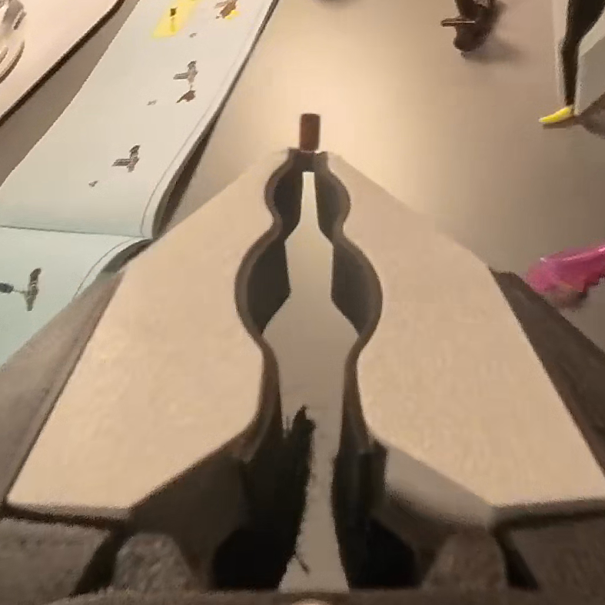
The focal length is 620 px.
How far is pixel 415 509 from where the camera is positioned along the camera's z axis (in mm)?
73

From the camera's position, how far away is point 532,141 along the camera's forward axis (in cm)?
20.6

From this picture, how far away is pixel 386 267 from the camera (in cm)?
9.8

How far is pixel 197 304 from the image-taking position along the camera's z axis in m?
0.091

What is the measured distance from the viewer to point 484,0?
0.779ft

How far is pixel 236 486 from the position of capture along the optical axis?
0.239 feet

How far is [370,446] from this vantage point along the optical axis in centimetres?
7.4

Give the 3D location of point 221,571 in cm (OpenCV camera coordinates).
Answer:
(-2.2, 7.3, 18.7)

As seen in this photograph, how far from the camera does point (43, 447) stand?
73 millimetres

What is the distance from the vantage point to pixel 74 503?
2.68 inches
